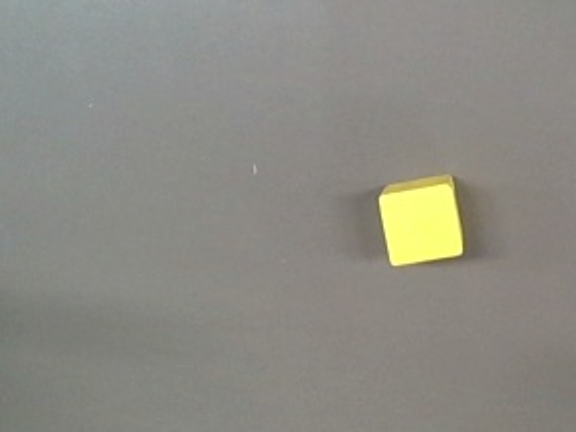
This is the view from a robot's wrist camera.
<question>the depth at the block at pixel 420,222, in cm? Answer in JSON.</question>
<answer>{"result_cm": 51.8}</answer>
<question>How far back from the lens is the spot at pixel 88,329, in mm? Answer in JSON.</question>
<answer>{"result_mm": 642}</answer>
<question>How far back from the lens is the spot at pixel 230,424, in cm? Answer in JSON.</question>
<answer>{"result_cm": 63.2}</answer>
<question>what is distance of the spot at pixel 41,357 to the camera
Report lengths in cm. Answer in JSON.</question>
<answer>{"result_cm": 65.6}</answer>
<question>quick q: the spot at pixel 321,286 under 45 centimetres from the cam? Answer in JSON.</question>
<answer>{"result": false}</answer>
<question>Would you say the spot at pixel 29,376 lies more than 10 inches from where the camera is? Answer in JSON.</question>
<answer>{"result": true}</answer>
